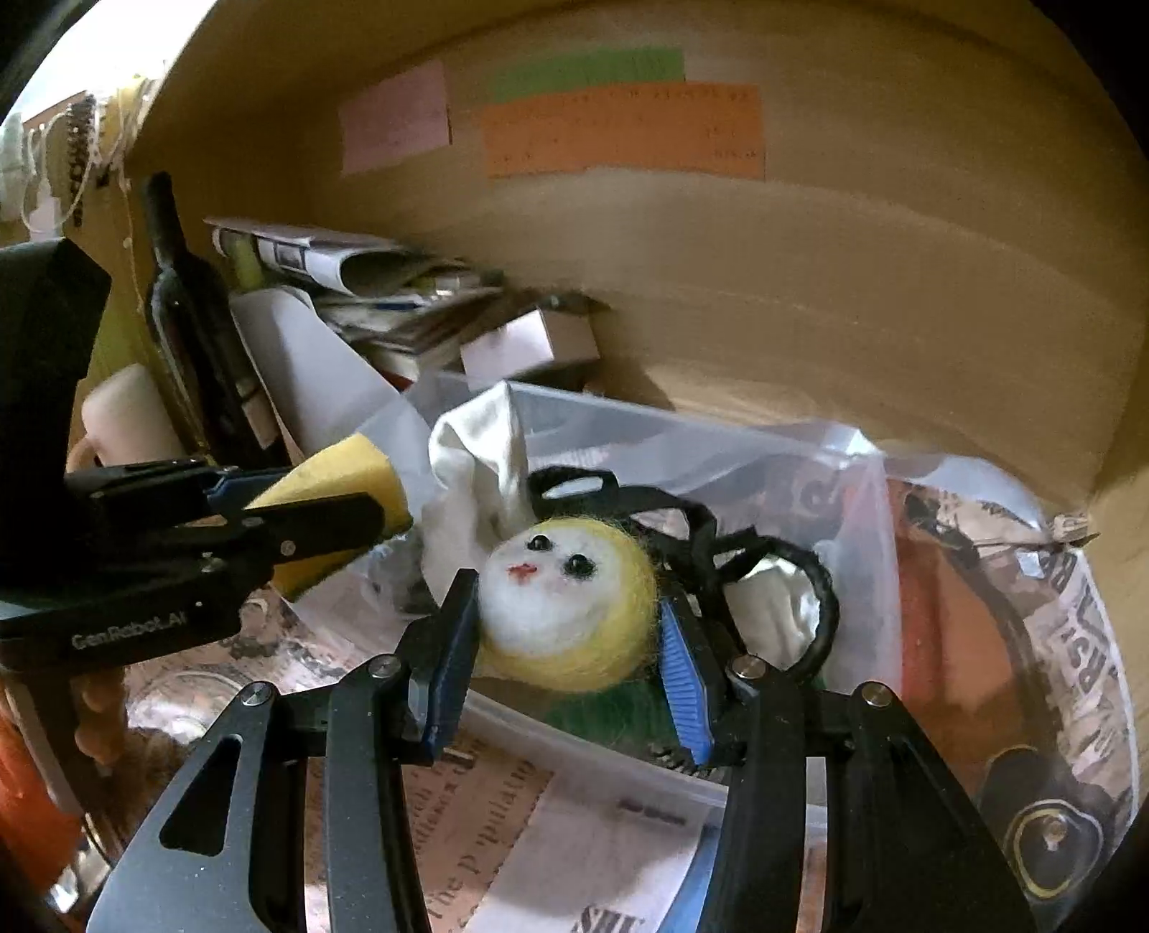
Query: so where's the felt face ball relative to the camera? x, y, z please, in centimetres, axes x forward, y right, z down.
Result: 9.7, 0.1, 2.7
